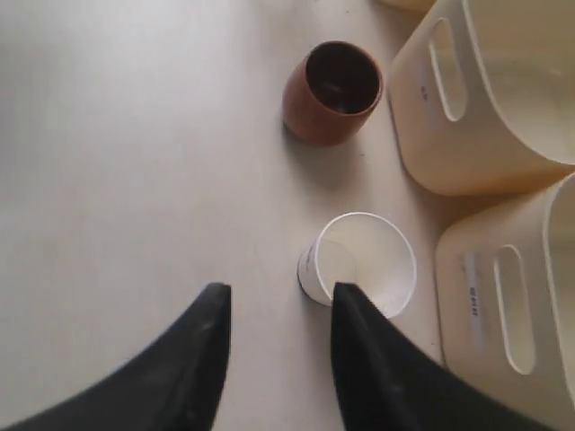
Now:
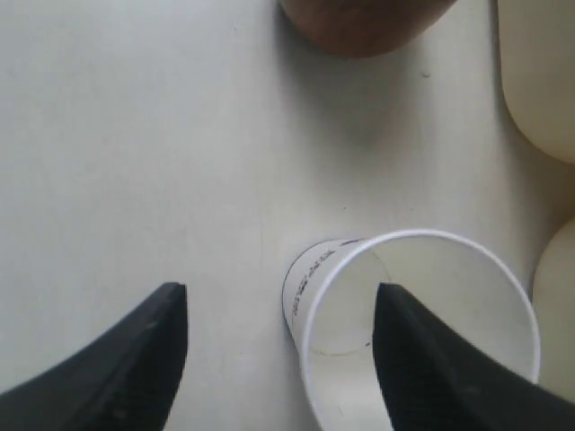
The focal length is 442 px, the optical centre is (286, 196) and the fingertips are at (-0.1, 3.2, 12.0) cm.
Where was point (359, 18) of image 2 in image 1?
[323, 127]
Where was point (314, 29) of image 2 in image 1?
[302, 133]
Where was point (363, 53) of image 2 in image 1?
[326, 144]
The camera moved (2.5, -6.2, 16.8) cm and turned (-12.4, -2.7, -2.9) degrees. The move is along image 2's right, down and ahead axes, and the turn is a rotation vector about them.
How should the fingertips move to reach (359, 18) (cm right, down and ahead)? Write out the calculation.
Same point in image 1: (323, 127)
Lens distortion: small
Without the rotation = (323, 127) rotated by (12.4, 2.7, 2.9) degrees = (353, 26)
Disparity in y = 26 - 18 = 8 px, too small to triangulate
Depth by eye ~ 16.1 cm
Right of the camera = (x - centre x) * depth / focal length = (359 - 286) * 16.1 / 442 = 2.7 cm
Down from the camera = (y - centre y) * depth / focal length = (18 - 196) * 16.1 / 442 = -6.5 cm
Offset = (right, down, depth) - fingertips = (2.7, -6.5, 16.1) - (-0.1, 3.2, 12.0) = (2.8, -9.7, 4.1) cm
Is that point where the fingertips would close? no
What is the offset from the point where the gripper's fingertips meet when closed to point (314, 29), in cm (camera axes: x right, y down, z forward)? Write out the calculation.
Same point in image 1: (302, 133)
Lens distortion: small, but there's too little parallax to triangulate reliably
Depth by eye ~ 18.1 cm
Right of the camera = (x - centre x) * depth / focal length = (314 - 286) * 18.1 / 442 = 1.1 cm
Down from the camera = (y - centre y) * depth / focal length = (29 - 196) * 18.1 / 442 = -6.8 cm
Offset = (right, down, depth) - fingertips = (1.1, -6.8, 18.1) - (-0.1, 3.2, 12.0) = (1.2, -10.0, 6.1) cm
Is that point where the fingertips would close? no
